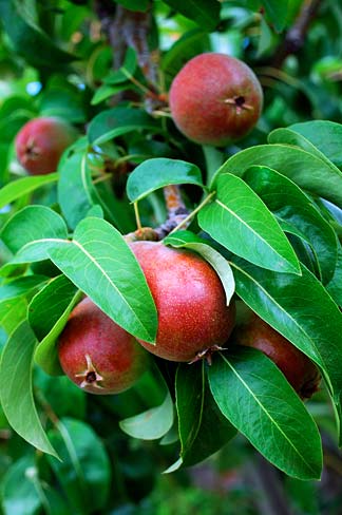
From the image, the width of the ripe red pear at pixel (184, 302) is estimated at 6.9 centimetres.
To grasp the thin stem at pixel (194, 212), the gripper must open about 0.2 centimetres.
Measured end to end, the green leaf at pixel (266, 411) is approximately 8.7 centimetres.
